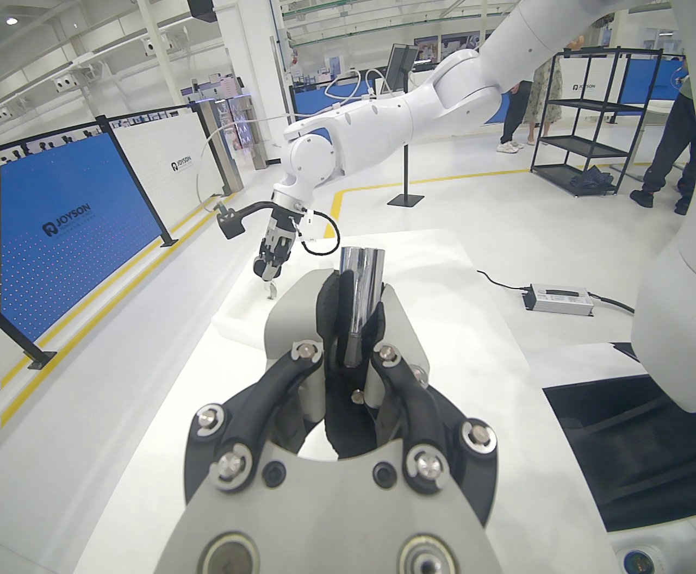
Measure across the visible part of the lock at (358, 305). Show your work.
Physical size ≈ 5.3 cm
Edges: (353, 367), (363, 247)
Size in pixels = √((363 − 353)² + (367 − 247)²) = 120 px
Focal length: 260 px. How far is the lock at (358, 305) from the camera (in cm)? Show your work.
Depth = focal length × physical size ÷ size in pixels = 260 × 5.3 ÷ 120 = 11.5 cm
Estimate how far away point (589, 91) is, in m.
3.116
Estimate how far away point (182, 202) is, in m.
2.942
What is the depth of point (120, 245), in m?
2.170
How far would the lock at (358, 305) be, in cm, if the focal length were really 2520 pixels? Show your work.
Depth = focal length × physical size ÷ size in pixels = 2520 × 5.3 ÷ 120 = 111.3 cm
